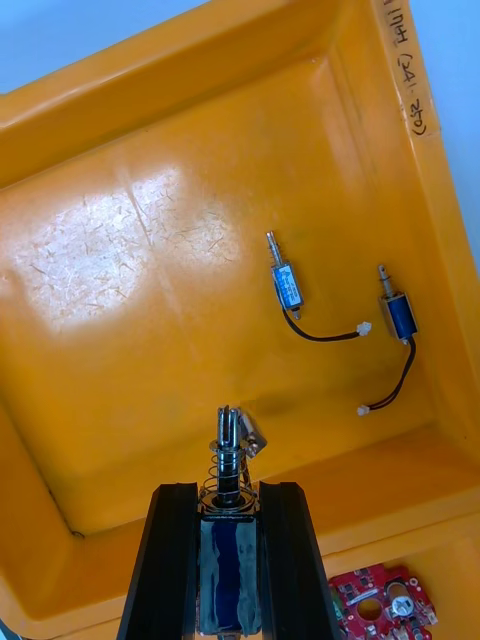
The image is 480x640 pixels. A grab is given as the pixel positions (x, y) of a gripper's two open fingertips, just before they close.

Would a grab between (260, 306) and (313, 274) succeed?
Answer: Yes

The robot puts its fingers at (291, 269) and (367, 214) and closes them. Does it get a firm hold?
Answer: No

